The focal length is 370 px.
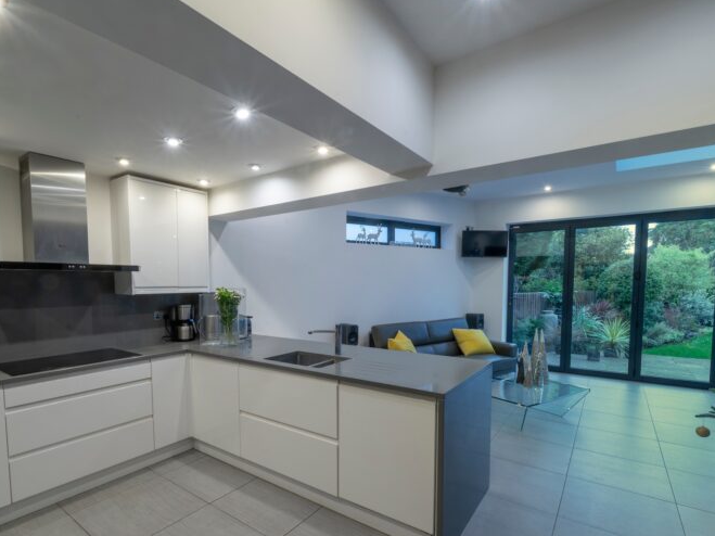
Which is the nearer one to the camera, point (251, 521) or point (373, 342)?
point (251, 521)

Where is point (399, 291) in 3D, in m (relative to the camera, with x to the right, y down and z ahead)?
(0.56, 0.39, 5.43)

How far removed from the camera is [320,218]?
14.4ft

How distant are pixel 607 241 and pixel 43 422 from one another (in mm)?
6622

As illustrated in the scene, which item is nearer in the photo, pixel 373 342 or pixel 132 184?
pixel 132 184

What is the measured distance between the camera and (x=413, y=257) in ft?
18.6

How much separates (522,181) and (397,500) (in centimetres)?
436

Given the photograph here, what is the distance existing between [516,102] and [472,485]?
214cm

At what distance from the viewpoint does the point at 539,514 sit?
88.1 inches

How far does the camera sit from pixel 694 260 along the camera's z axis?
514 cm

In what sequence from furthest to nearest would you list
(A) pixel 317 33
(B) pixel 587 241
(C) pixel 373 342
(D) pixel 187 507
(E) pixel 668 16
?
1. (B) pixel 587 241
2. (C) pixel 373 342
3. (D) pixel 187 507
4. (E) pixel 668 16
5. (A) pixel 317 33

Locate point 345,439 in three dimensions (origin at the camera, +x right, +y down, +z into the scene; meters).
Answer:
(-0.08, 1.02, 2.08)

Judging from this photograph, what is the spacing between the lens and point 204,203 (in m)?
3.54

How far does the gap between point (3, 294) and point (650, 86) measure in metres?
3.90

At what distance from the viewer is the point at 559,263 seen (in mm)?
5990

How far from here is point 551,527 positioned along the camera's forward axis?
2.12 meters

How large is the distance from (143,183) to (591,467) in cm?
421

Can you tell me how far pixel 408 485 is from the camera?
1.88 m

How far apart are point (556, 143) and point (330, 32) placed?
1170 millimetres

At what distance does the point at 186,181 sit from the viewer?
3357mm

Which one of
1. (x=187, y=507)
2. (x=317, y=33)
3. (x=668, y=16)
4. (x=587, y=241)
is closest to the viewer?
(x=317, y=33)

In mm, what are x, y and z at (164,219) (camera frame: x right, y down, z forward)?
(-1711, -397, 3181)
